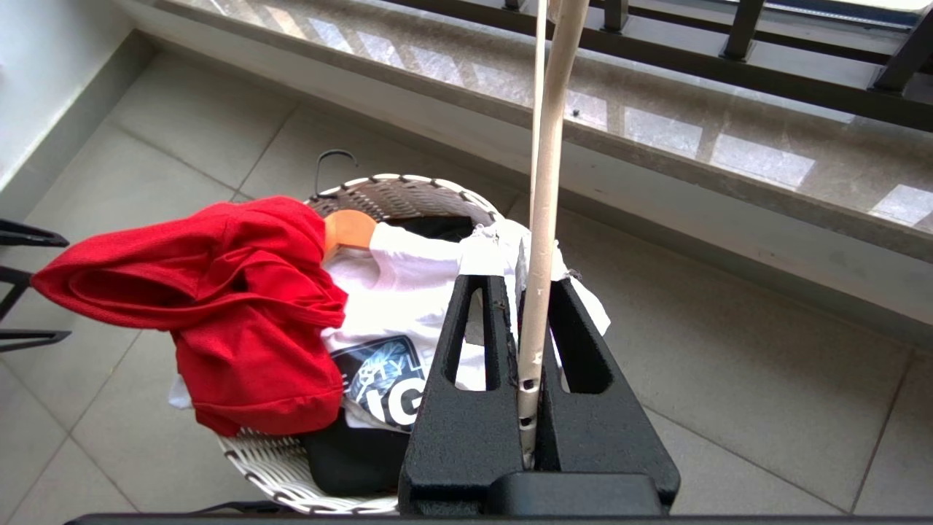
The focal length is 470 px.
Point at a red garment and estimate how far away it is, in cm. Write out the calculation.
Pixel: (212, 275)
Edge pixels: (171, 222), (228, 435)
Size in pixels = sqrt((228 - 171)^2 + (435 - 222)^2) = 220 px
Actual size: about 21.4 cm
Distance = focal length * actual size / size in pixels = 470 * 21.4 / 220 = 45.7 cm
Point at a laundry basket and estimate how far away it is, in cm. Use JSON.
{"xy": [387, 195], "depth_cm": 53.5}
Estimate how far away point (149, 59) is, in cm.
129.4
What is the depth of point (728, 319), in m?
0.676
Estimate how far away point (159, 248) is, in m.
0.410
